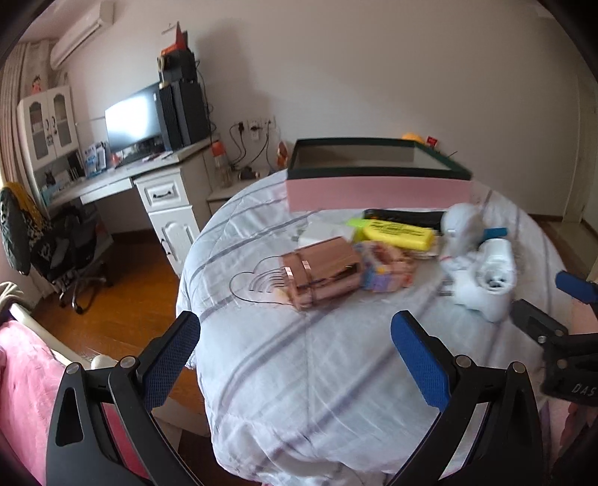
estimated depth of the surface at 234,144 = 129.6 centimeters
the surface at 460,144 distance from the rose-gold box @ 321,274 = 168.9 centimeters
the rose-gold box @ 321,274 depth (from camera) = 15.5 centimeters
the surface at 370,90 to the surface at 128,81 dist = 164.7 centimeters
